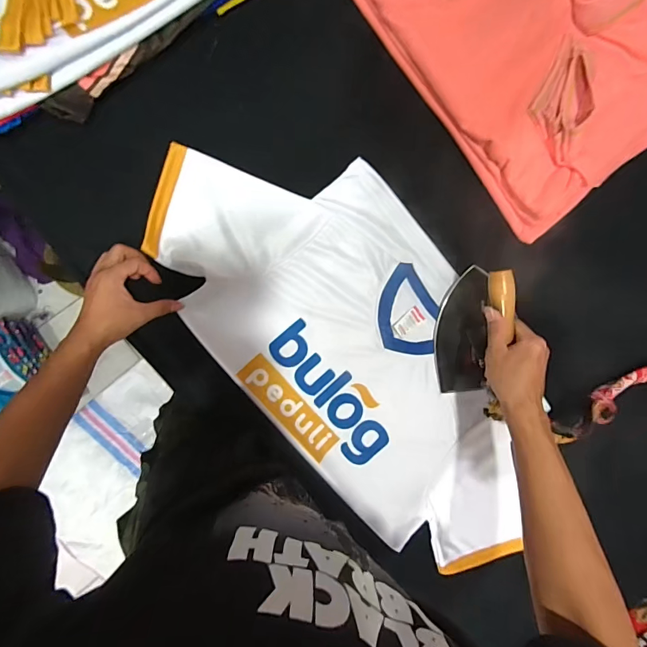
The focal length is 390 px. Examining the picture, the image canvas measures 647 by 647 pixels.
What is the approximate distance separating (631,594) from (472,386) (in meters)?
0.538

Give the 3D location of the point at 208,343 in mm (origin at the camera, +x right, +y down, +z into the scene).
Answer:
(-169, 30, 579)

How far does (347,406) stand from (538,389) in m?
0.271

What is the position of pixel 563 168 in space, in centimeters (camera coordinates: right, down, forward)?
(35.8, -23.2, 58.7)

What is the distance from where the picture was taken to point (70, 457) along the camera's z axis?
4.104ft

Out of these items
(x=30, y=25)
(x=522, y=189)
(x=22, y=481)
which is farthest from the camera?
(x=522, y=189)

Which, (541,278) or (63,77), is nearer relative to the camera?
(63,77)

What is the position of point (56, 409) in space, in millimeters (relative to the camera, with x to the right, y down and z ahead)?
(-295, 95, 433)

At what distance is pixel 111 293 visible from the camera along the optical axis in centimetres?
49.8

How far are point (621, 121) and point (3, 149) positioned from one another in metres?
0.918

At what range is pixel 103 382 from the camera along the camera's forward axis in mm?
1335

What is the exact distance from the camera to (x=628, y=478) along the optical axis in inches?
28.79

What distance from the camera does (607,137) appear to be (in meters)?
0.622

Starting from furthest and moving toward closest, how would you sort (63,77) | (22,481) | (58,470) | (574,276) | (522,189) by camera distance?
1. (58,470)
2. (574,276)
3. (522,189)
4. (63,77)
5. (22,481)

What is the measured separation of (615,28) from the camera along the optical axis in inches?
23.24

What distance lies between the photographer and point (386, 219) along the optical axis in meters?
0.616

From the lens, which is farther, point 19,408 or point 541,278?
point 541,278

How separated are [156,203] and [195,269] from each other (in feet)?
0.358

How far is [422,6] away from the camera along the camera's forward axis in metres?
0.578

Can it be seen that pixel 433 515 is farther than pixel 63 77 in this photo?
Yes

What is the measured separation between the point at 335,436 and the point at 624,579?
25.00 inches

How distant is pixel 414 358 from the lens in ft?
2.076

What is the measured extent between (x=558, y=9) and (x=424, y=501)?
30.66 inches
